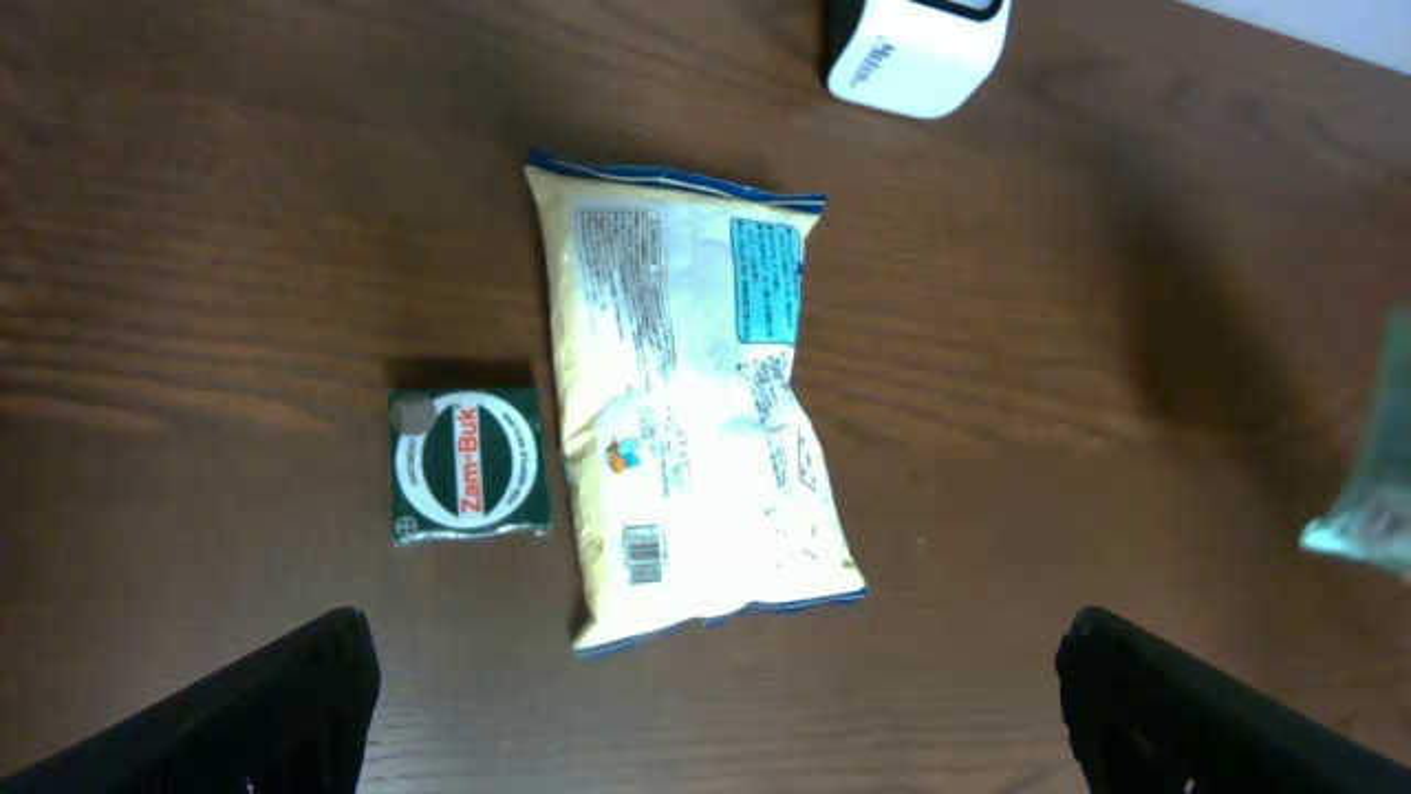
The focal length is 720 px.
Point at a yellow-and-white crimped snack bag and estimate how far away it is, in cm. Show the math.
Location: (686, 420)
Edge pixels: (673, 171), (720, 616)
Apparent size = √((720 - 673)² + (616 - 171)²) = 447 px
True size ≈ 19.6 cm
Distance = focal length · true size / apparent size = 720 · 19.6 / 447 = 31.6 cm
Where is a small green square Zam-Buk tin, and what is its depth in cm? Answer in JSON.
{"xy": [466, 462], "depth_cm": 29.3}
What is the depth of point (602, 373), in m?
0.31
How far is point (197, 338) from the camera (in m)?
0.29
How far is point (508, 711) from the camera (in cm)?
30.6
